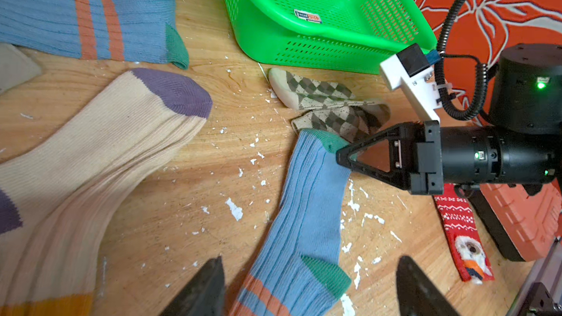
Query: Going straight to the blue ribbed sock near (296, 282) from the cream sock near (23, 216), does the wrist move toward the image's left or right side? Answer in JSON.
Result: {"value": "right"}
Query: Copying the photo's arrangement of the blue ribbed sock near (296, 282) and the cream sock near (23, 216) onto a shelf, which side would the cream sock near (23, 216) occupy, right or left? Answer in JSON.
Result: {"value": "left"}
Query: In pixel coordinates with the origin at the top-left and y increasing downward, which has the smaller y value: the cream sock near (23, 216) or the blue ribbed sock near (296, 282)? Answer in JSON.
Result: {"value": "the cream sock"}
